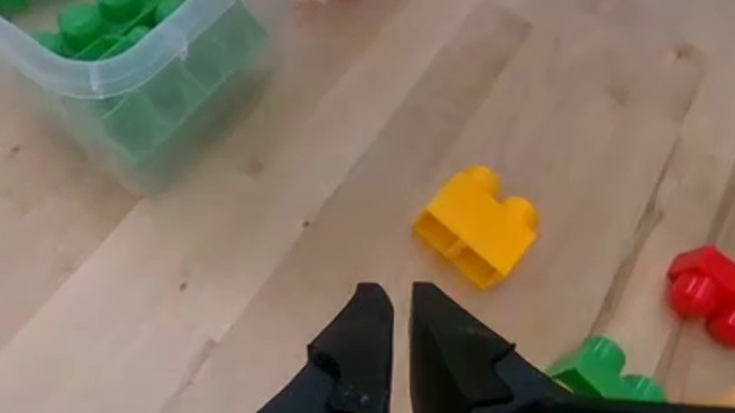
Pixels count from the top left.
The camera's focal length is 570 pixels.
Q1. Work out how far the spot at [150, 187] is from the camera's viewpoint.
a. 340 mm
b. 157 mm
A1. a.

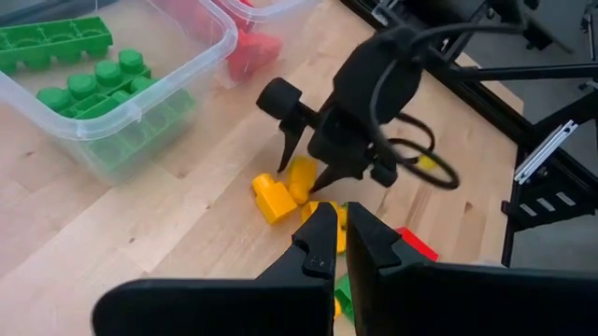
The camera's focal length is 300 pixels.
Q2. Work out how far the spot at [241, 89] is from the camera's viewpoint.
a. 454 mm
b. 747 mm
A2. a.

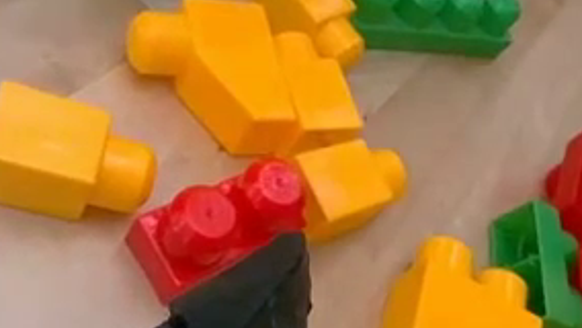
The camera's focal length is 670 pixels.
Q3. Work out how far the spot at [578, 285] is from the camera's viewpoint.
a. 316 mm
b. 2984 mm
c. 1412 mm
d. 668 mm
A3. a.

